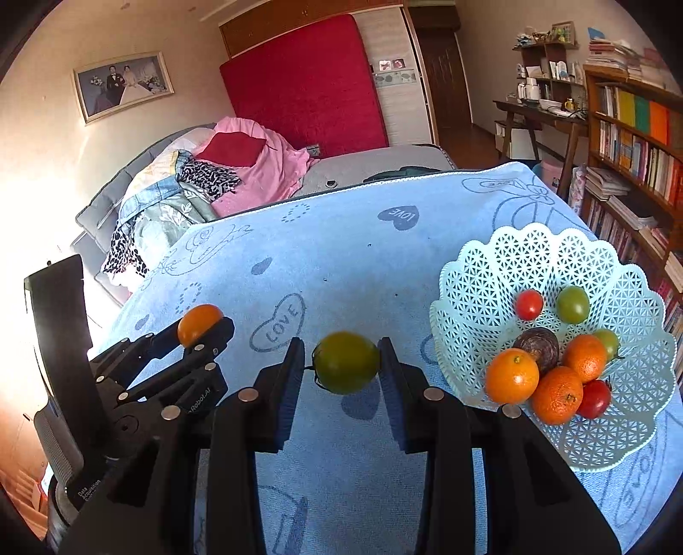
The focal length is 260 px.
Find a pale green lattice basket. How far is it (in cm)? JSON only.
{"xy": [504, 265], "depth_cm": 20.7}
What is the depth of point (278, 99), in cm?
254.3
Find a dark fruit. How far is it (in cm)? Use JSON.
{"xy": [538, 343], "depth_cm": 14.0}
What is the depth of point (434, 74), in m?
3.66
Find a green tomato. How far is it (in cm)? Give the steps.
Position in the image: (347, 362)
Opposite edges: (315, 348), (374, 378)
Apparent span = sqrt((374 - 315)^2 + (378 - 348)^2) = 66 px
Physical span ≈ 3.0 cm
Depth = focal length * physical span / apparent span = 260 * 3.0 / 66 = 11.8 cm
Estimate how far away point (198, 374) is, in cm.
12.3
